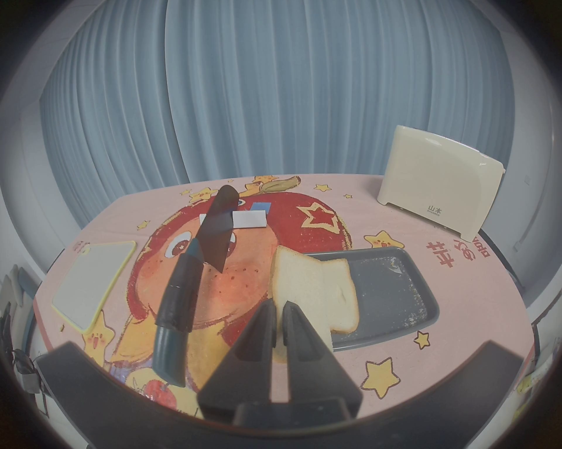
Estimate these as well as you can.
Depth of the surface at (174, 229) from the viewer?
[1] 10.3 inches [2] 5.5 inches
[1] 10.3 inches
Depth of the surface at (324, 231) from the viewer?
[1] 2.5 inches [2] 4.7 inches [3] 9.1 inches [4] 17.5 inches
[3] 9.1 inches
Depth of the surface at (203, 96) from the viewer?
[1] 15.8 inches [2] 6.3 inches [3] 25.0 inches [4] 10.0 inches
[3] 25.0 inches
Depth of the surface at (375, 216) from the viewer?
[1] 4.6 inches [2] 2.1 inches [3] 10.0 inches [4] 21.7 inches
[3] 10.0 inches
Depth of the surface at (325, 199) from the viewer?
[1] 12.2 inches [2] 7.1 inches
[1] 12.2 inches
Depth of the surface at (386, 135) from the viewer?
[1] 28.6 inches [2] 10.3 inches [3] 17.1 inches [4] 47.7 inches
[1] 28.6 inches
